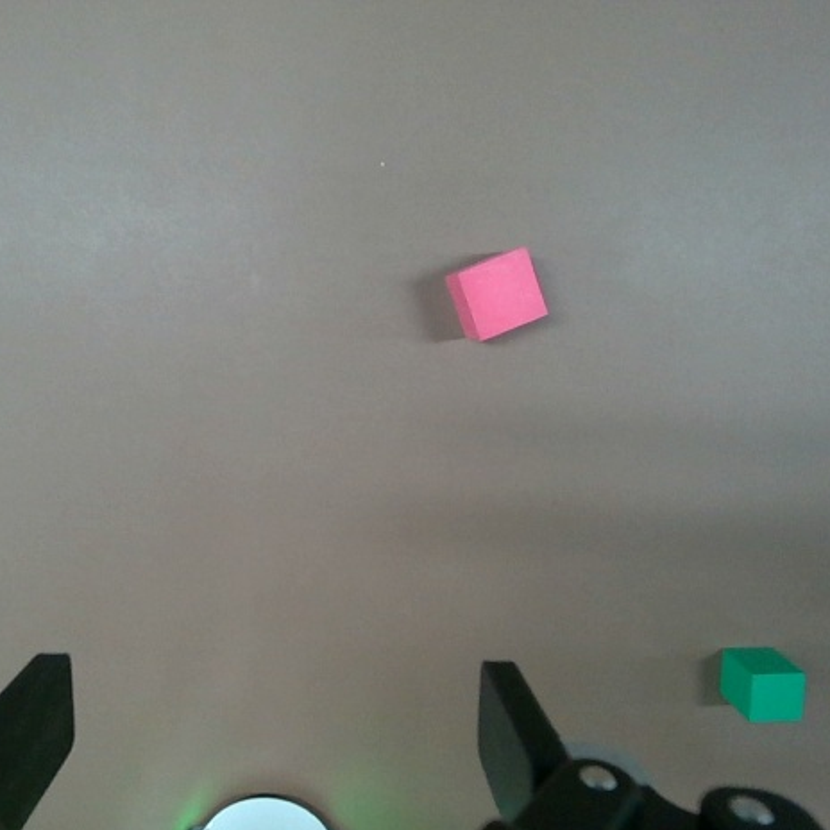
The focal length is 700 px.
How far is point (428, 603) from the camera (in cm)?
68.1
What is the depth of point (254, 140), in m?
0.600
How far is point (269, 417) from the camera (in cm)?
64.7
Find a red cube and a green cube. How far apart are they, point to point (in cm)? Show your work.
Red cube: at (496, 294), depth ≈ 56.9 cm
Green cube: at (762, 682), depth ≈ 64.5 cm
Gap across the image ≈ 44.1 cm
Depth gap = 64.5 - 56.9 = 7.6 cm
Total distance = √(gap across the image² + depth gap²) = √(44.1² + 7.6²) = 44.8 cm
